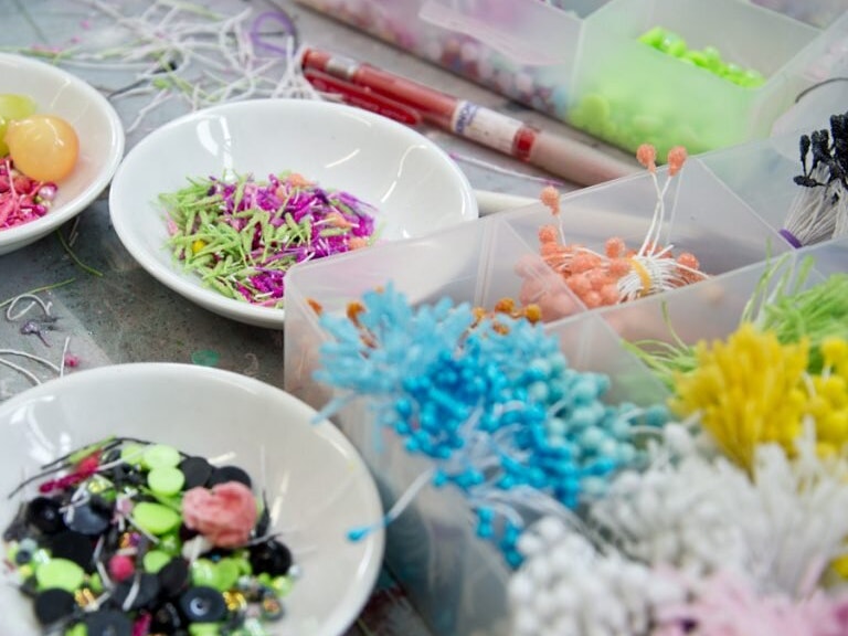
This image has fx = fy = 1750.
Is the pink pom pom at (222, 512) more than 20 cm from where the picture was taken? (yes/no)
yes
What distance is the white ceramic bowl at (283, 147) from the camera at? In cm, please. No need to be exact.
52
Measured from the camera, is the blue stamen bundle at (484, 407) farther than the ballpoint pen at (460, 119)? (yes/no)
no
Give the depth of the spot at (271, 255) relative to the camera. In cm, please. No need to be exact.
48
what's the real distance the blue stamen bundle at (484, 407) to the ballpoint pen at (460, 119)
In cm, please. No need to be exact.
18
